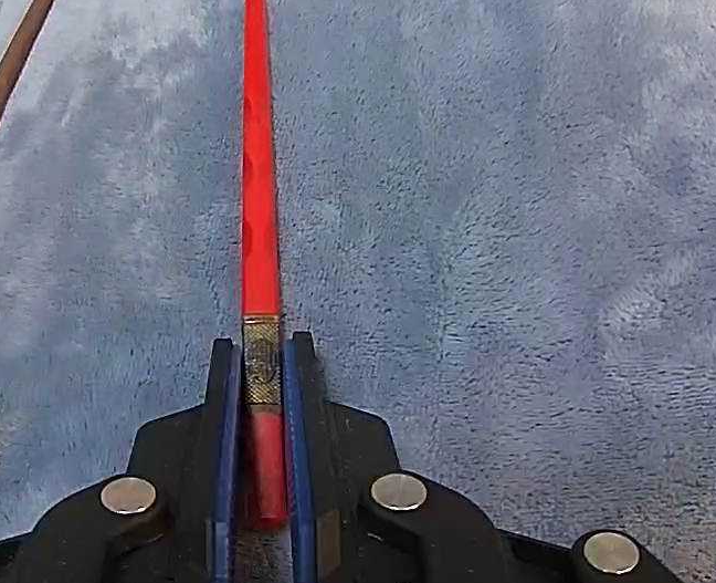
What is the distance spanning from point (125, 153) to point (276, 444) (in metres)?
0.089

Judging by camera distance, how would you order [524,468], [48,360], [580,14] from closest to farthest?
[524,468] → [48,360] → [580,14]

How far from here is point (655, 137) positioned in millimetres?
135

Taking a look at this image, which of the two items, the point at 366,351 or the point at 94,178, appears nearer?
the point at 366,351

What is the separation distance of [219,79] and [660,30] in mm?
114

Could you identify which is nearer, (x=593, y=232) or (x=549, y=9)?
(x=593, y=232)

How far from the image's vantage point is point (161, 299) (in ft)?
0.455

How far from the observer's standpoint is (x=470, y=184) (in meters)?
0.138

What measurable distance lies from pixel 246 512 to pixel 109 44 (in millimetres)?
147

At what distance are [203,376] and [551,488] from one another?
2.63 inches

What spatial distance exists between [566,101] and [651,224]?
0.036m

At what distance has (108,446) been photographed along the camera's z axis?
0.123 metres

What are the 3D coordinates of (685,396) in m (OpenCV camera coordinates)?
(0.057, 0.020, 0.109)

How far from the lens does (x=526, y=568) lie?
0.245ft

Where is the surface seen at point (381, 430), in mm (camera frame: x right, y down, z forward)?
(4, 20, 96)

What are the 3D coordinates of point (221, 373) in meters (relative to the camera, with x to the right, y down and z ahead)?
(-0.021, 0.013, 0.107)

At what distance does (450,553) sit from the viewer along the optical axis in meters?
0.070

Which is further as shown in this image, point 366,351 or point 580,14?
point 580,14

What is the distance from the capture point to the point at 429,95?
0.500 feet

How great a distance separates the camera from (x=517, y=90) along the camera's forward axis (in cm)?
14.8

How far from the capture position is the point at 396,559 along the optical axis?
0.073 metres

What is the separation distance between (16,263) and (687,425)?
0.484ft

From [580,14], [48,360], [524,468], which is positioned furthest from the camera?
[580,14]
